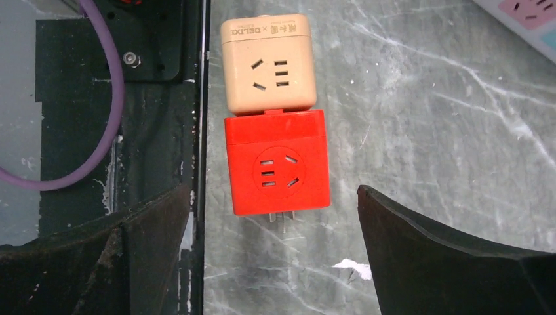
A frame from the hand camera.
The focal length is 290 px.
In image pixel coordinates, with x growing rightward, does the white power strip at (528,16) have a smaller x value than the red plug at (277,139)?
no
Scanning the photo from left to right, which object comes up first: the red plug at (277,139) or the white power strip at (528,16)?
the red plug
